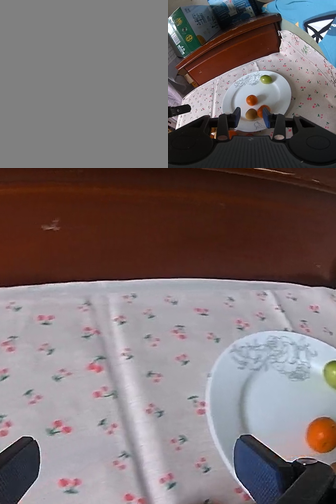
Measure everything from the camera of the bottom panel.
Which is closest to the camera between the point at (180, 436) and the dark wooden cabinet at pixel (164, 216)?
Checking the point at (180, 436) against the dark wooden cabinet at pixel (164, 216), the one with less depth is the point at (180, 436).
Roughly how far is the dark wooden cabinet at pixel (164, 216) from the point at (218, 176) in the actual scene, in centimeters? A rough figure will do.
The Euclidean distance from the dark wooden cabinet at pixel (164, 216) to the point at (218, 176) measures 6 cm.
Is the camera more than 20 cm away from the point at (127, 275)? Return a boolean.
True
Estimate the camera's range to the point at (72, 308). [centimeters] A rough figure will do.
The estimated depth of the point at (72, 308) from the camera is 35 cm.
Give the depth of the point at (333, 404) relative to the camera. [centimeters] A rough figure will do.
The depth of the point at (333, 404) is 34 cm.
I'd like the distance from the camera to the point at (281, 350). [centimeters] A rough figure will do.
From the viewpoint of this photo, the point at (281, 350) is 36 cm away.
how far the point at (127, 275) from the point at (281, 350)
[centimeters] A rough figure will do.
The distance from the point at (127, 275) to the point at (281, 350) is 17 cm.
At what distance from the camera does the point at (21, 179) appear, in centimeters? A rough figure will do.
The distance from the camera to the point at (21, 179) comes out to 28 cm.
